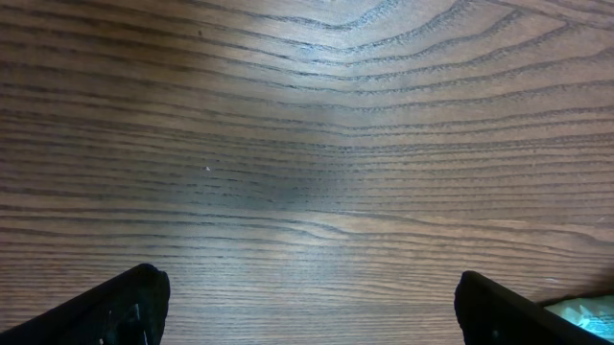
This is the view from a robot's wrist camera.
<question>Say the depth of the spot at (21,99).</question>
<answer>13.1 cm</answer>
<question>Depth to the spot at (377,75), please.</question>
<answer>15.4 cm</answer>
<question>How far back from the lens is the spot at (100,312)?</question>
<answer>6.9 cm</answer>
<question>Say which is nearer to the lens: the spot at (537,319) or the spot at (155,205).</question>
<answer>the spot at (537,319)</answer>
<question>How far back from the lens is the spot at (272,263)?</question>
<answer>18.8 cm</answer>
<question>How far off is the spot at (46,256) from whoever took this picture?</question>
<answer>16.1 cm</answer>
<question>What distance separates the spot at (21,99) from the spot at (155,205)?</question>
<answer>7.1 cm</answer>
